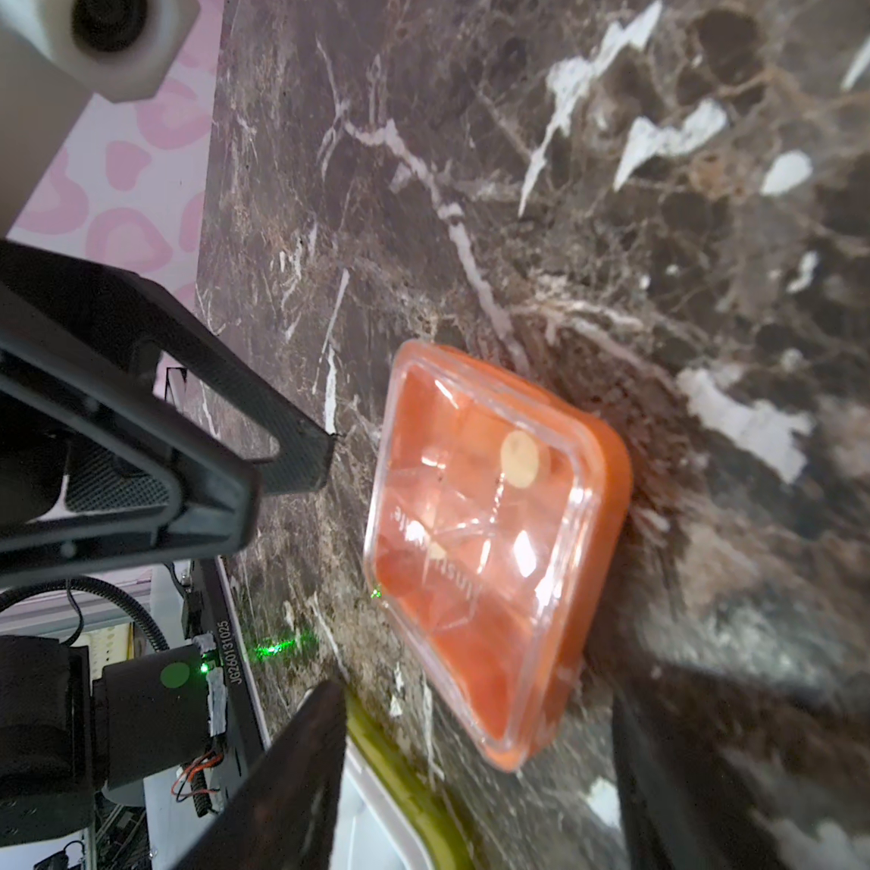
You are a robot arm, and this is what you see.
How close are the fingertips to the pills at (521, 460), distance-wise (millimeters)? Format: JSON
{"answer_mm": 44}
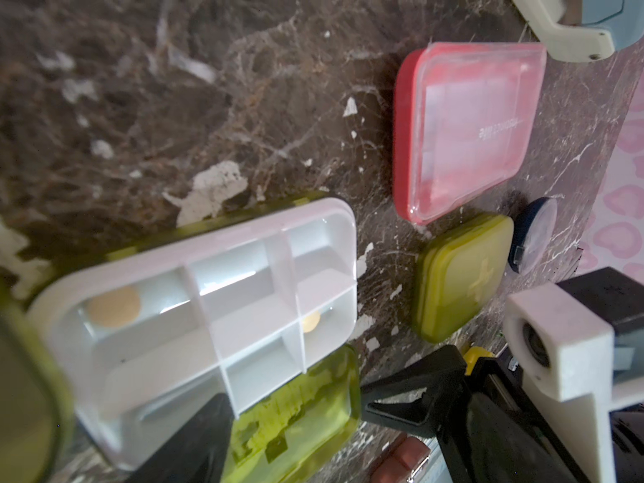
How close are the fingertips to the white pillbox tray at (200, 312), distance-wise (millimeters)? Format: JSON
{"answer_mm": 57}
